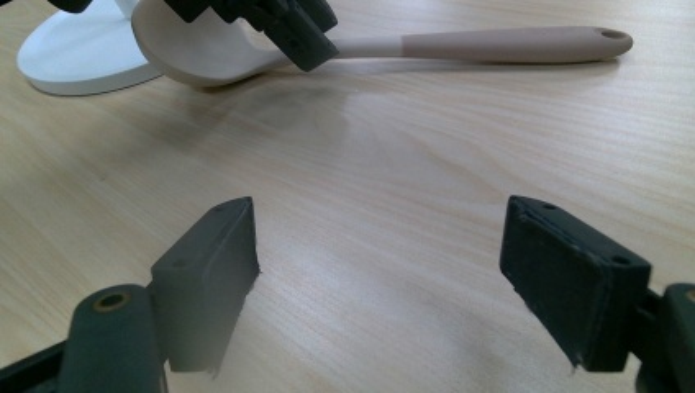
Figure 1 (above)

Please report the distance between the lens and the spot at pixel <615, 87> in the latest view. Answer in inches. about 7.5 inches
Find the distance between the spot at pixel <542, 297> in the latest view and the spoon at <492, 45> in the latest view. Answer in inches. about 6.8 inches
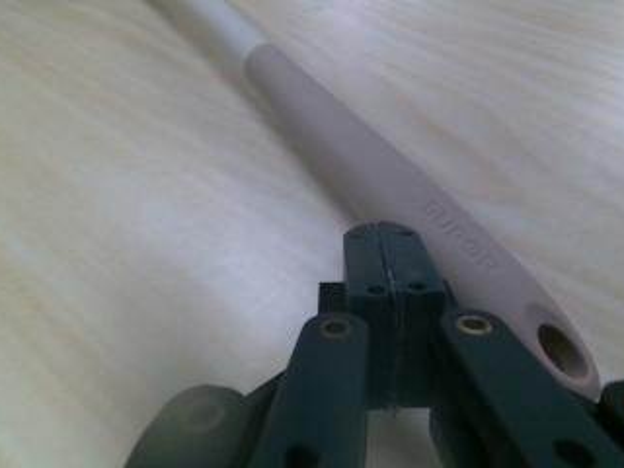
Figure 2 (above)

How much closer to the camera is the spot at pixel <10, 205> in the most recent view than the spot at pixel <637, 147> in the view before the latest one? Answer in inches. 1.1 inches
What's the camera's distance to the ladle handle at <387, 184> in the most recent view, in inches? about 3.8 inches
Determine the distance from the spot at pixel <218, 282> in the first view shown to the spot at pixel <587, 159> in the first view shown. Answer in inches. about 6.7 inches
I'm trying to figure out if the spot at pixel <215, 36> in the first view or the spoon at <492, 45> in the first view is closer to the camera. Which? the spoon at <492, 45> in the first view
